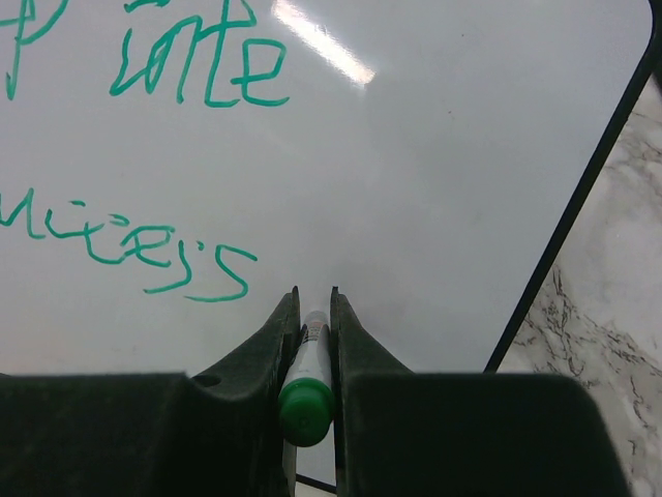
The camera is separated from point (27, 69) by 8.1 inches.
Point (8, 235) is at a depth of 9.0 inches.
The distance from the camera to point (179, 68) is 8.2 inches.
